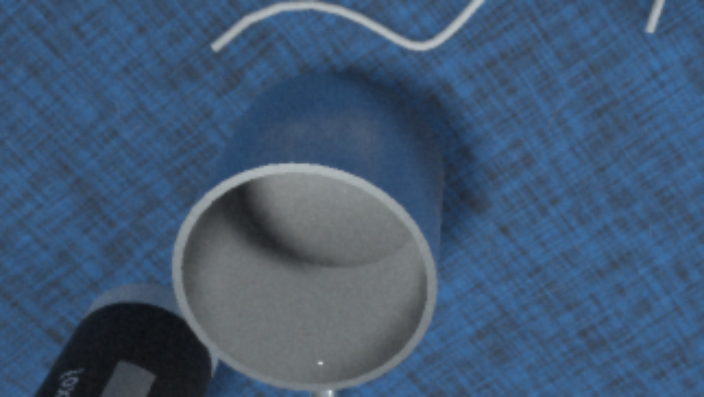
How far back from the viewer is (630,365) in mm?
429

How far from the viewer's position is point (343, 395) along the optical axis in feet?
1.28

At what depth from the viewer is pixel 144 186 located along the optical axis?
416 mm

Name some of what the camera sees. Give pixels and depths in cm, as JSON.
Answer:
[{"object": "mug", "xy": [317, 241], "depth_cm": 41.4}]

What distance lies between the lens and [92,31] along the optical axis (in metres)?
0.39
